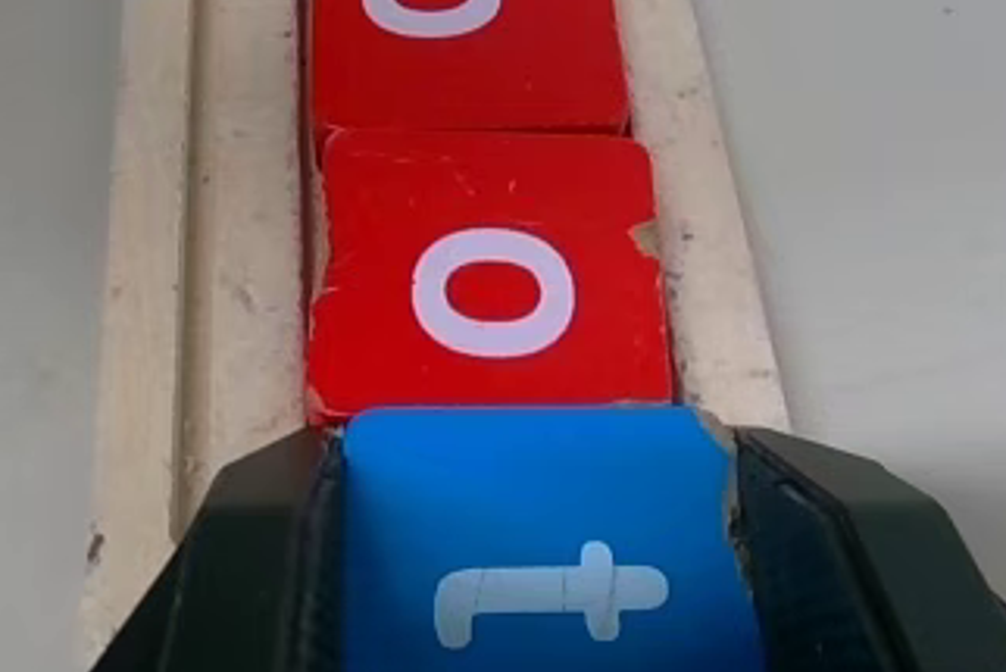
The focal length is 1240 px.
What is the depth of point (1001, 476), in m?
0.111
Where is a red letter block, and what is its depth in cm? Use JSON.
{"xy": [492, 276], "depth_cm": 10.9}
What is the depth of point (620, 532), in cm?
8.9
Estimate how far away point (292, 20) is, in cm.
13.3
